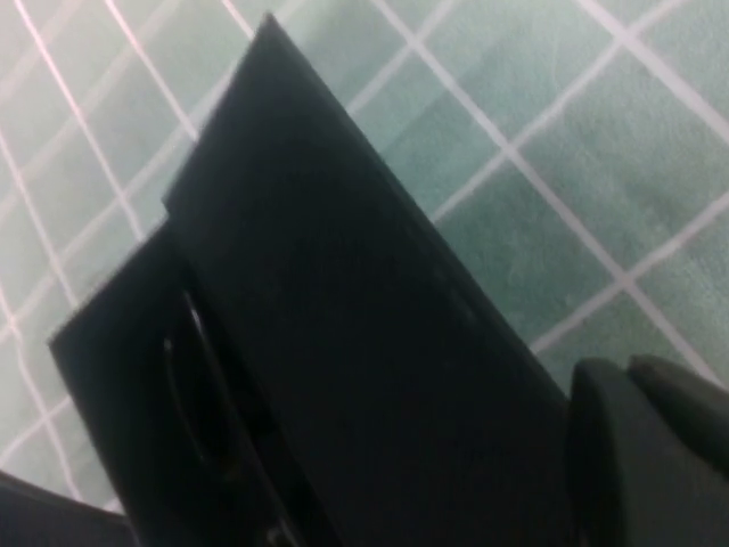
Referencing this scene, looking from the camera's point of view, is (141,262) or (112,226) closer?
(141,262)

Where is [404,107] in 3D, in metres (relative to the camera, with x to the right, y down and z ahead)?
(0.015, -0.062, 0.237)

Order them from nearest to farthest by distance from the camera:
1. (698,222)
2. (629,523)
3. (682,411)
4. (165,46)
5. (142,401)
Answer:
(629,523) < (682,411) < (698,222) < (142,401) < (165,46)

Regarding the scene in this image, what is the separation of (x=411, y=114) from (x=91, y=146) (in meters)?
0.169

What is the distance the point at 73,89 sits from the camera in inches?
13.29

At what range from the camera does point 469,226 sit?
0.218 metres

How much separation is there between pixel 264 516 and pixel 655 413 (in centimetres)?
12.6

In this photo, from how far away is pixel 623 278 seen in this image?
0.633 ft

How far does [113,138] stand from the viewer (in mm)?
317

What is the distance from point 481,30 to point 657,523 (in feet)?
0.621

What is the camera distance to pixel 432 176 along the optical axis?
0.228 m

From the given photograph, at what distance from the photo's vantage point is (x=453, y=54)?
0.229 metres

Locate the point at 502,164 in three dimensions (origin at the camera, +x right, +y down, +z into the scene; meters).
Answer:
(0.044, -0.038, 0.215)

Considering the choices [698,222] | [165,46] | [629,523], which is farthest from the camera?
[165,46]

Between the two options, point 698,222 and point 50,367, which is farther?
point 50,367

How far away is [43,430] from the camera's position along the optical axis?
0.315 metres

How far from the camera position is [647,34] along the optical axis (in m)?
0.198

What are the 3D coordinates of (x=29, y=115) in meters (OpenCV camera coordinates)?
(-0.169, -0.088, 0.355)

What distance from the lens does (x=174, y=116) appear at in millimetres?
297

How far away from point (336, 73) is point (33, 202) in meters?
0.180

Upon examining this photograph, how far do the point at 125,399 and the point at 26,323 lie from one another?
14.1cm

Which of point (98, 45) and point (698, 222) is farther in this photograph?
point (98, 45)

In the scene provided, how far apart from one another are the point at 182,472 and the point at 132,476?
0.060ft
